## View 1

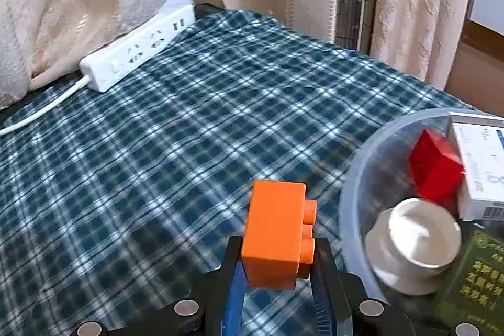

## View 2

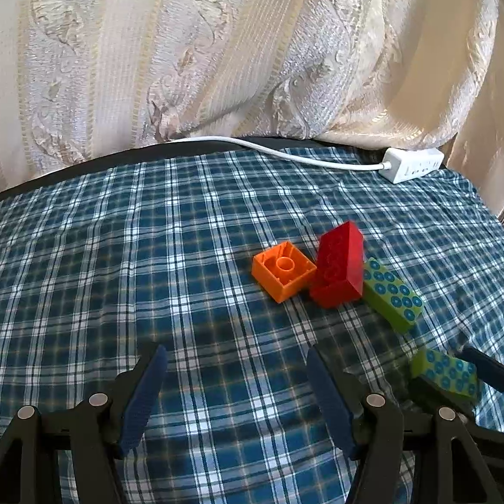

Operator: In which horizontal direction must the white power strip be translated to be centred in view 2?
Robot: Left
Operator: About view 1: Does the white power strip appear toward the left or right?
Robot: Left
